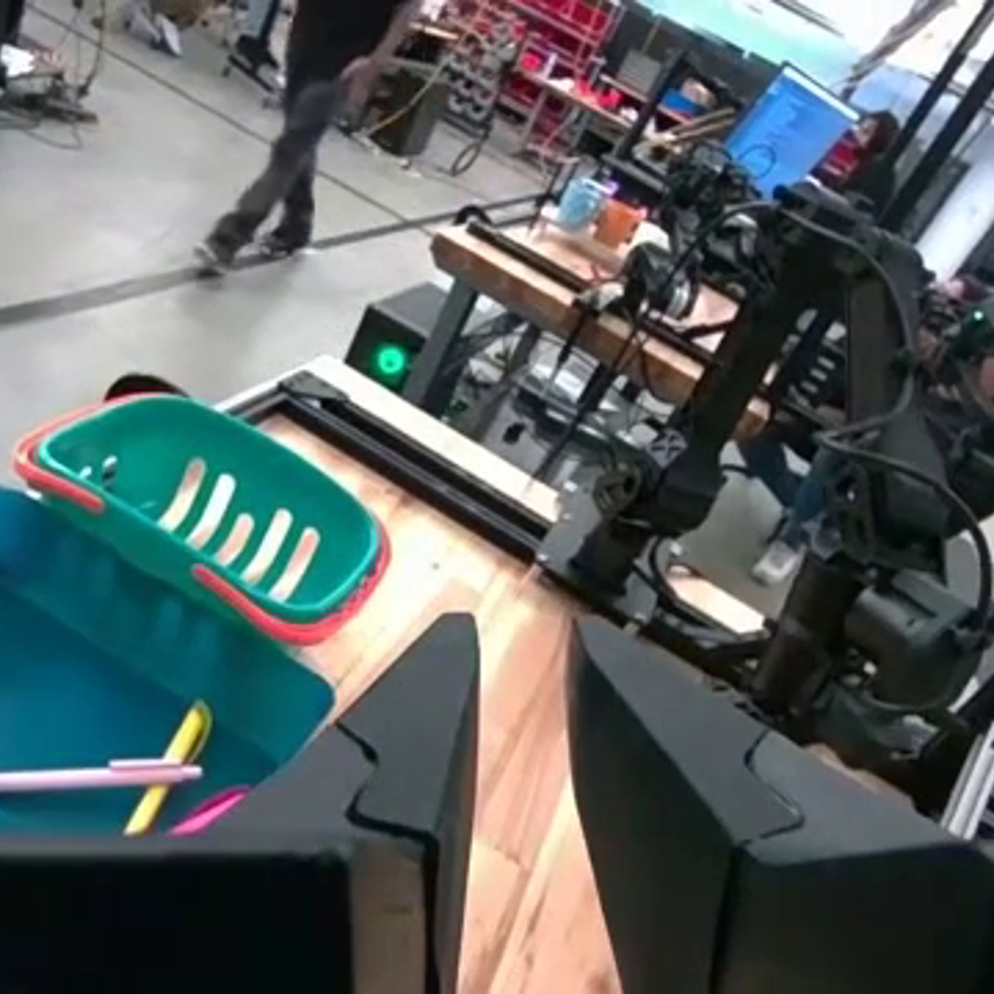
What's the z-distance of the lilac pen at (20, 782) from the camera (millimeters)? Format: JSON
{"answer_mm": 462}
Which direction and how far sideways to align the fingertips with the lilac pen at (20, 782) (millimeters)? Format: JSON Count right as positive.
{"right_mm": -236}
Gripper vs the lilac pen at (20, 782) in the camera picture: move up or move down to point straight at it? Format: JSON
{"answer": "down"}
